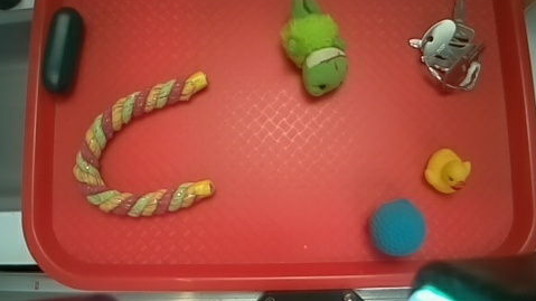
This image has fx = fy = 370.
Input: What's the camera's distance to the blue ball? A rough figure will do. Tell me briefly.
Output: The depth is 270 mm.
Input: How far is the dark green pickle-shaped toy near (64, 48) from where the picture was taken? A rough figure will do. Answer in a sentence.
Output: The dark green pickle-shaped toy near (64, 48) sits about 283 mm away.
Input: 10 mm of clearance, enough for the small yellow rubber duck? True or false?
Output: False
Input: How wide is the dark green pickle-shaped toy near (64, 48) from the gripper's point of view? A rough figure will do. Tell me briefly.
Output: 27 mm
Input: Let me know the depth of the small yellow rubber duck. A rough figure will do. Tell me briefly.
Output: Around 280 mm.
